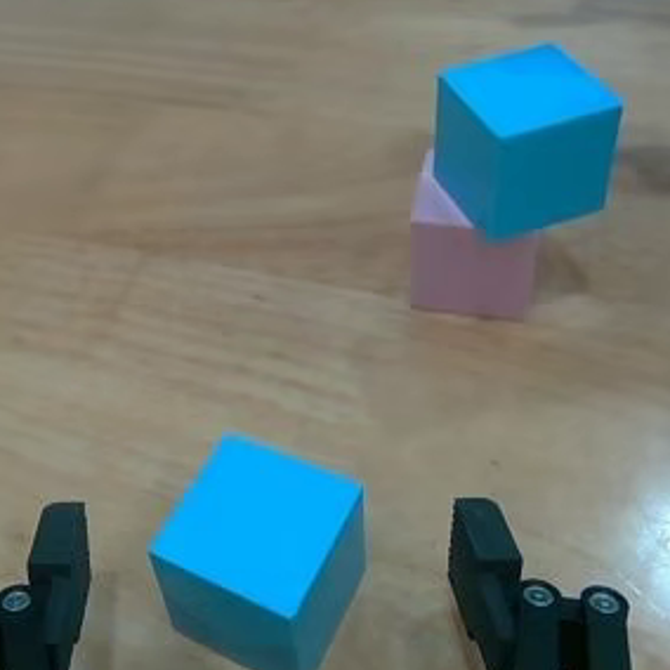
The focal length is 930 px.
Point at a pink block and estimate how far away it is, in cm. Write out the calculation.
Location: (465, 272)
Opposite edges: (413, 231), (536, 243)
Apparent size = sqrt((536 - 413)^2 + (243 - 231)^2) = 124 px
Real size ≈ 2.9 cm
Depth = focal length * real size / apparent size = 930 * 2.9 / 124 = 21.8 cm
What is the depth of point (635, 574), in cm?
18.3
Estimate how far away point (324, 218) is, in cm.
27.5
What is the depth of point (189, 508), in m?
0.173
